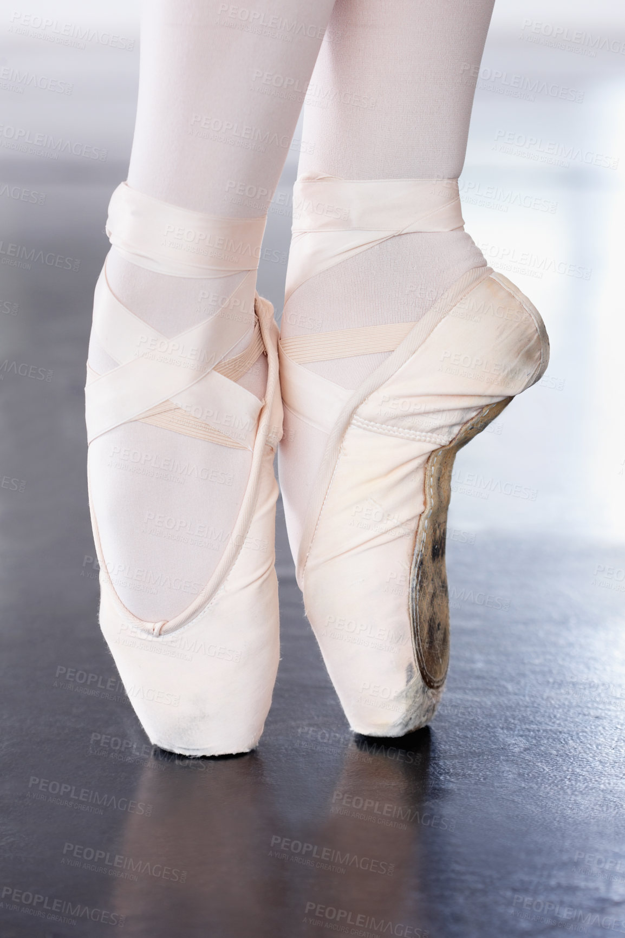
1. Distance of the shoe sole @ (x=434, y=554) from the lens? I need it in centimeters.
That's 77.0 cm.
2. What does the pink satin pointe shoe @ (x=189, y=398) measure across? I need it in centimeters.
Close to 8.8 cm.
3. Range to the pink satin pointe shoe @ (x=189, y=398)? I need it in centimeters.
That's 70.7 cm.
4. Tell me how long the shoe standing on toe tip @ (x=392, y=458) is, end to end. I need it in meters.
Roughly 0.274 m at its longest.
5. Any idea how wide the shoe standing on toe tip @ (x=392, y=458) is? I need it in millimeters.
84 mm
